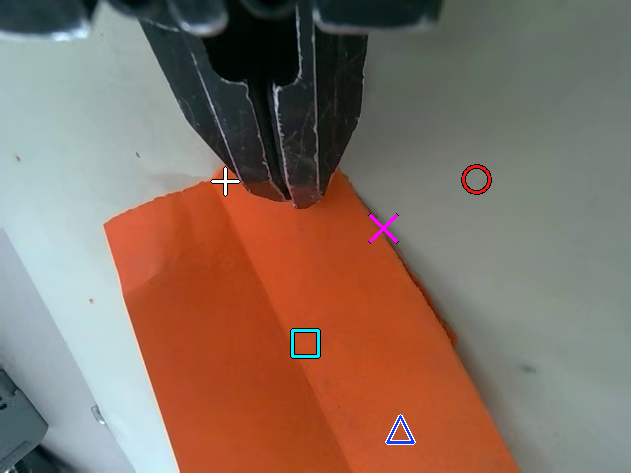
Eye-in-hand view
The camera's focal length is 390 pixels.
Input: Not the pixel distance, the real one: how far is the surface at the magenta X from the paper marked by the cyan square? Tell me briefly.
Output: Approximately 4.5 centimeters.
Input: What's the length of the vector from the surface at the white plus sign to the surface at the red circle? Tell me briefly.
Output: About 7.2 centimeters apart.
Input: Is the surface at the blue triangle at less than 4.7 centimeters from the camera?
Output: no
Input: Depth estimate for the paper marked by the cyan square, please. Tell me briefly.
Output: Roughly 12.1 centimeters from the viewpoint.
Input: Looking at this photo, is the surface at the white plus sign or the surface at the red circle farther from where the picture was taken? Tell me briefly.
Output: the surface at the white plus sign
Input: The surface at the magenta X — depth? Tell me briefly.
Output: 10.3 centimeters or so.
